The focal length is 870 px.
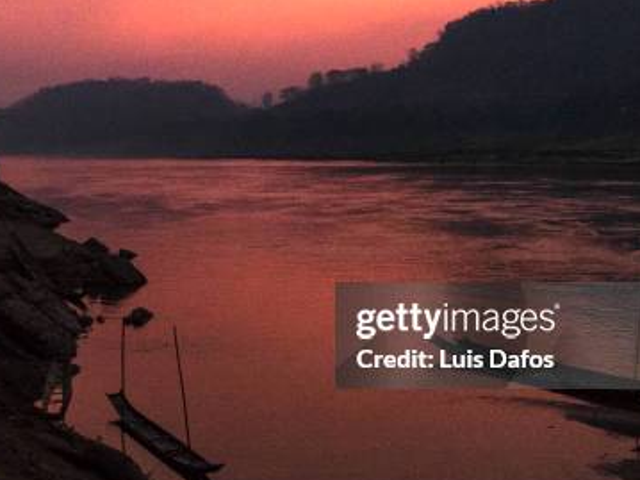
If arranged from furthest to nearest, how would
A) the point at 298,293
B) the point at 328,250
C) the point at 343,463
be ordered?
the point at 328,250, the point at 298,293, the point at 343,463

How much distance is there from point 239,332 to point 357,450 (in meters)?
15.7

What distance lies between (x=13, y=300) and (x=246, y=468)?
462 inches

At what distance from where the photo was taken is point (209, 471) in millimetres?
22360

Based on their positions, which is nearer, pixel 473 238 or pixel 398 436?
pixel 398 436

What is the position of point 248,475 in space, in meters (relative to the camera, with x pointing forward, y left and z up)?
(23.50, 1.92, -6.30)

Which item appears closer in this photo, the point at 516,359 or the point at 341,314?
the point at 516,359

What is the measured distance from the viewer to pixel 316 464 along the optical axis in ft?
80.5

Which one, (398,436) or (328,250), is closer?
(398,436)

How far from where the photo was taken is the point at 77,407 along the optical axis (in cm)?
2773

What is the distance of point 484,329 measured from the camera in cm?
4248

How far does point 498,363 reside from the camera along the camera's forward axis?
34.5m

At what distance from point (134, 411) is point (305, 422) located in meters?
5.50

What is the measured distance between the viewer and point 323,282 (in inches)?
2145

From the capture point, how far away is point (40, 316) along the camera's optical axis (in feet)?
104

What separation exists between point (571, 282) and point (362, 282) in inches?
491

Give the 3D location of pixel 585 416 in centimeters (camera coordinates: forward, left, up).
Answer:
(2913, -847, -565)

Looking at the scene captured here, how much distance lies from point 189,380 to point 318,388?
4749 millimetres

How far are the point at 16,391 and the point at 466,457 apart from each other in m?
13.4

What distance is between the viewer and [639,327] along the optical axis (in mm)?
39621

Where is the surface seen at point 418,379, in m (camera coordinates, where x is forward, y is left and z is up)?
(33.42, -3.64, -5.21)

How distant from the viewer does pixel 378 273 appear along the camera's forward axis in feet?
191

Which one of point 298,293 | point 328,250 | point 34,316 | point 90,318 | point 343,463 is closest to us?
point 343,463
